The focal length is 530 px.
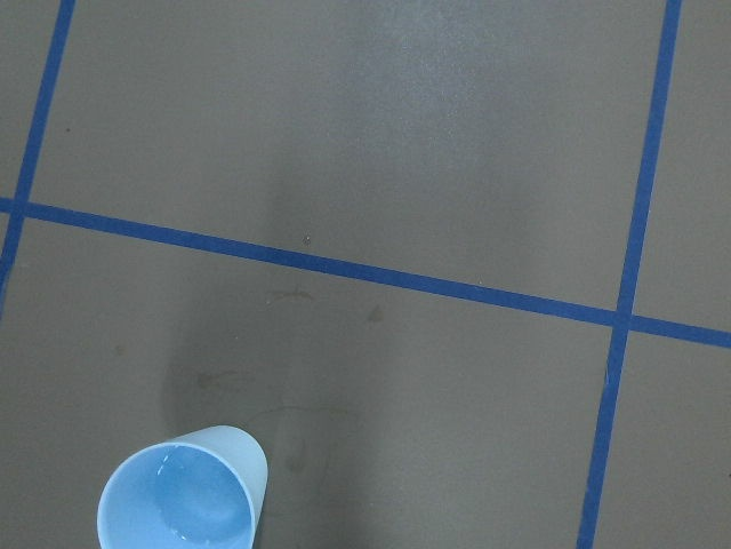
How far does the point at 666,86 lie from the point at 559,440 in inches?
9.43

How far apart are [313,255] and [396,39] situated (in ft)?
0.500

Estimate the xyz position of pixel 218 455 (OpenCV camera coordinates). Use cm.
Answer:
(-7.2, 8.9, 25.7)

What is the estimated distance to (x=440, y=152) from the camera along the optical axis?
34.3 cm

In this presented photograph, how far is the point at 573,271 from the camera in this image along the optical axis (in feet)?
1.108

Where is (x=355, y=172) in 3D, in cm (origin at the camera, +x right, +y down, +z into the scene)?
(-0.7, -6.5, 34.3)

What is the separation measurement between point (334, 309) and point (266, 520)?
14.1cm

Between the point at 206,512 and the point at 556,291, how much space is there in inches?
10.18

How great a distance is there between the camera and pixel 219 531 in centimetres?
31.2

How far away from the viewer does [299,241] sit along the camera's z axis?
34.1 centimetres

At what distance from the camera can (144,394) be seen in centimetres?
33.9

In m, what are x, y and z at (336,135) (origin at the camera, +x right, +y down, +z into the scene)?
(-0.019, -0.089, 0.344)

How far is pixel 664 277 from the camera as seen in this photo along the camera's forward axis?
1.104 ft

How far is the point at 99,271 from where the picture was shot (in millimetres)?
343

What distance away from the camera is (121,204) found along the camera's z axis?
0.344 meters

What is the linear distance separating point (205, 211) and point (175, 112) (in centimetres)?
6.8

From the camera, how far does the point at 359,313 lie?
1.111ft

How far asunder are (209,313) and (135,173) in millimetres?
105
